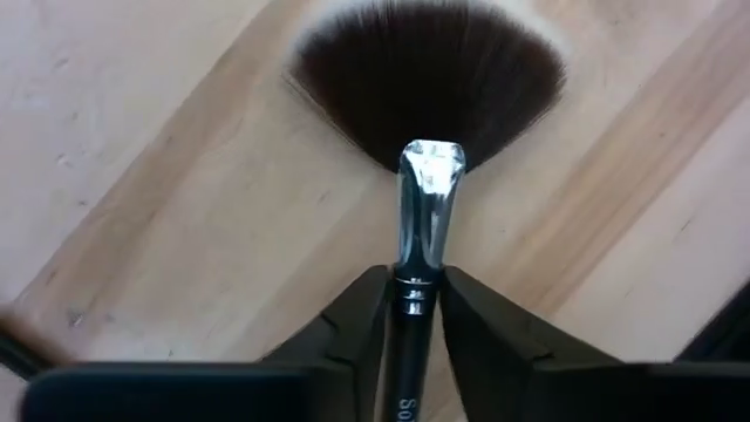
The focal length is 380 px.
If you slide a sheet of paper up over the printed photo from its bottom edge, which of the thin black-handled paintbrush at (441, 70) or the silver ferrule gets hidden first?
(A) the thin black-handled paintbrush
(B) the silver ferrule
(B)
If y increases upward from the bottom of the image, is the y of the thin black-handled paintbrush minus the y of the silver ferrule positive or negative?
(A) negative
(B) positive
(B)
